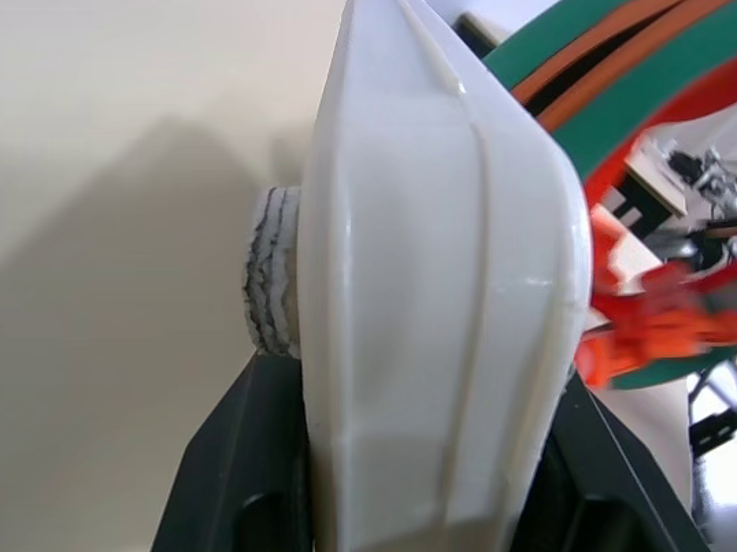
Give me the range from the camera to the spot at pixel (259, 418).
The spot at pixel (259, 418) sits about 6.6 cm away.
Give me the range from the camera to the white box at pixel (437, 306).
The white box at pixel (437, 306) sits about 5.5 cm away.
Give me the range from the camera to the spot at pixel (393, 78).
The spot at pixel (393, 78) sits about 7.2 cm away.
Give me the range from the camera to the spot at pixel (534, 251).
The spot at pixel (534, 251) sits about 5.6 cm away.
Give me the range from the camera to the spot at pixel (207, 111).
The spot at pixel (207, 111) sits about 26.6 cm away.
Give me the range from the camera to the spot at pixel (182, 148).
The spot at pixel (182, 148) sits about 24.1 cm away.
